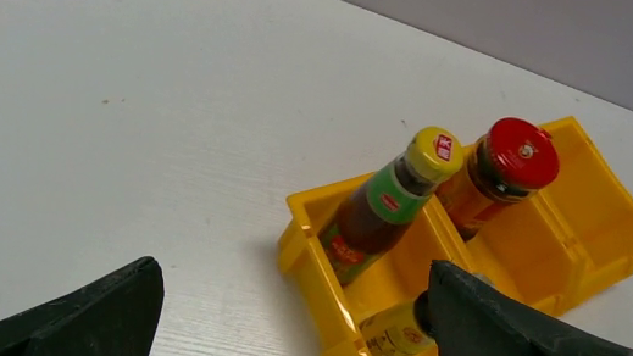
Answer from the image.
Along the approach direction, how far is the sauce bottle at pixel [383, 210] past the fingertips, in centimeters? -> About 12.4cm
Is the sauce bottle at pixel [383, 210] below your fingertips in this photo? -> No
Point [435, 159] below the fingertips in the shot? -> No
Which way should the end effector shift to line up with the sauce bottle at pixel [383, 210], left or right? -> Right
